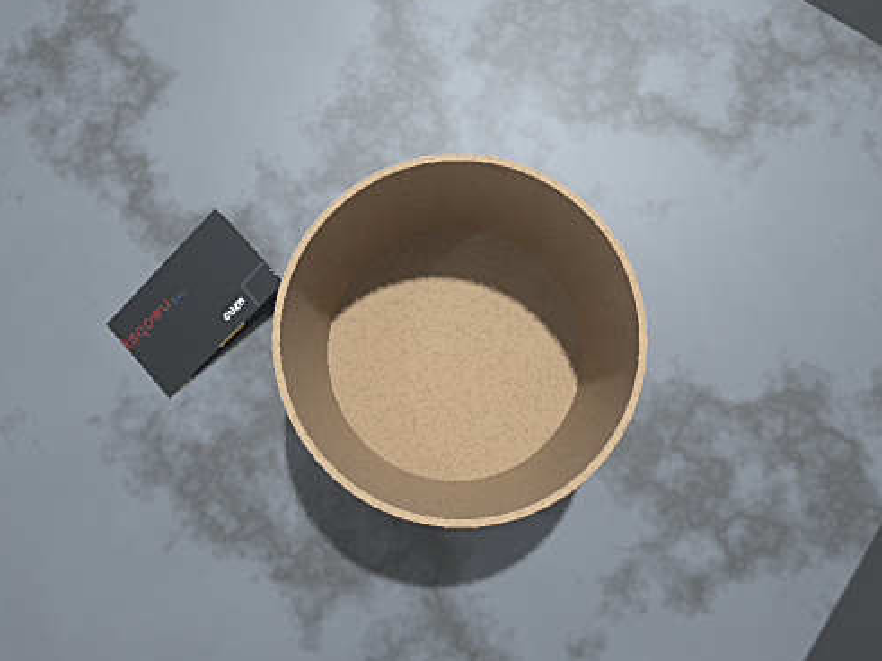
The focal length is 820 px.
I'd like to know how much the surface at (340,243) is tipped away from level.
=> 87 degrees.
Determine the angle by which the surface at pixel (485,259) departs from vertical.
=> 90 degrees.
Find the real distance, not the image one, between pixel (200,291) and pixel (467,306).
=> 115mm.
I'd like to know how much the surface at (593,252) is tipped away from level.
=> 88 degrees.
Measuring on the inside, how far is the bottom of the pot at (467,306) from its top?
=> 79mm.
